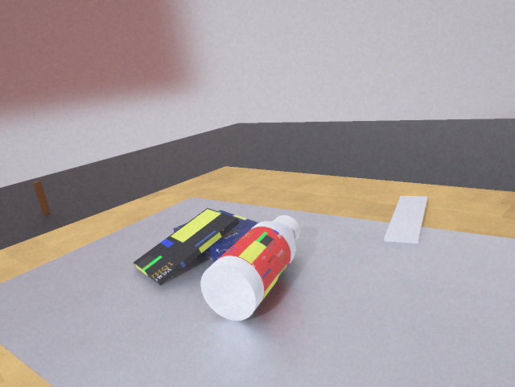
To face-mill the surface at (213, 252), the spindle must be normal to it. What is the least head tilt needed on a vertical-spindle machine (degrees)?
About 89 degrees

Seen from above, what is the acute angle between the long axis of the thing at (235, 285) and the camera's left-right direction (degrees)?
About 64 degrees

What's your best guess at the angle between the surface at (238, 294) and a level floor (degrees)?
About 90 degrees

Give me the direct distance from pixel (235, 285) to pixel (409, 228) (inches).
About 8 inches

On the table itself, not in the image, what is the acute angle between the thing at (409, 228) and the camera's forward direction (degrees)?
About 29 degrees

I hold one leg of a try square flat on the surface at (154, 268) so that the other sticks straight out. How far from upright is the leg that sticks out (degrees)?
About 16 degrees

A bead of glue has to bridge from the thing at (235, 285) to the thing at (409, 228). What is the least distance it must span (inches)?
About 3 inches

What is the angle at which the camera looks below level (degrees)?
About 18 degrees

